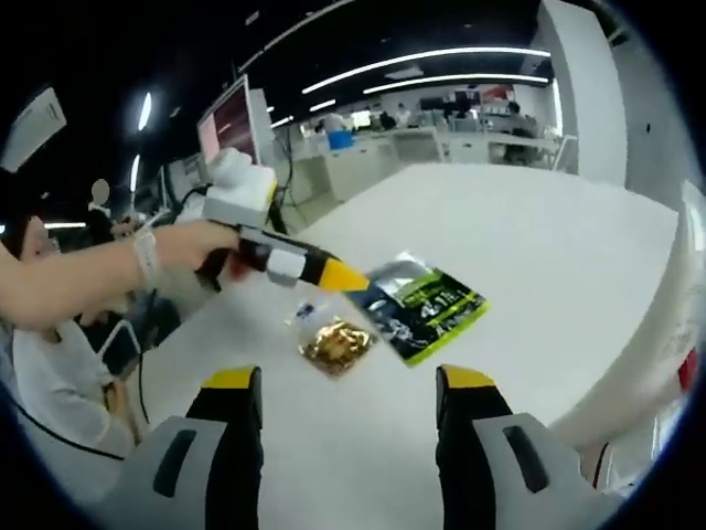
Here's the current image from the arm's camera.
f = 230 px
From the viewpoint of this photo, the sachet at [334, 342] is 240 millimeters away.
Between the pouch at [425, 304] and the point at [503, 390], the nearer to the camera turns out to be the point at [503, 390].
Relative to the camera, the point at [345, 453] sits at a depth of 138 millimeters.
